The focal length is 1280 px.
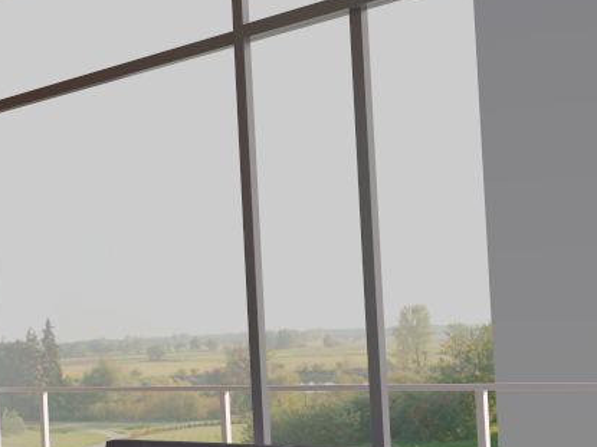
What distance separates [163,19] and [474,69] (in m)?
5.89

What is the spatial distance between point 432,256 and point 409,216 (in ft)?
2.83

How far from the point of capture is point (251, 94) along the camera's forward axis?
465cm

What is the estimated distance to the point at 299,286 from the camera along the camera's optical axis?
23.8 m

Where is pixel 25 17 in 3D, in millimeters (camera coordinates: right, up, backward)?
(-5044, 3817, -23443)

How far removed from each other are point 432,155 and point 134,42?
594cm

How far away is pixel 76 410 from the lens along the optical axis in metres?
22.9

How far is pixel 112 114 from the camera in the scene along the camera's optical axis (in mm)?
23541

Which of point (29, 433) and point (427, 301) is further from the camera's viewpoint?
point (427, 301)

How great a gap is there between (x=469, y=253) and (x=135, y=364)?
21.5 feet

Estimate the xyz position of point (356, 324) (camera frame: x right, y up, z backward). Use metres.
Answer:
(1.05, -1.87, -23.93)

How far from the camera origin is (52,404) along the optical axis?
22.9m

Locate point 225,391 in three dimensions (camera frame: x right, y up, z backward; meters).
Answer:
(-0.33, -0.76, -5.72)

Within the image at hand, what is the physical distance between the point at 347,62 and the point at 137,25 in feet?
13.1

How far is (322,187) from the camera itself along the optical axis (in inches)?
947

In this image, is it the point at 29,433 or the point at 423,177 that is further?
the point at 423,177

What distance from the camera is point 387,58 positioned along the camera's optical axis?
2450cm

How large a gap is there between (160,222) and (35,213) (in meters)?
2.31

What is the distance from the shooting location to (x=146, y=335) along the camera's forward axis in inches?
916

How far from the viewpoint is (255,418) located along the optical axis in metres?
4.55
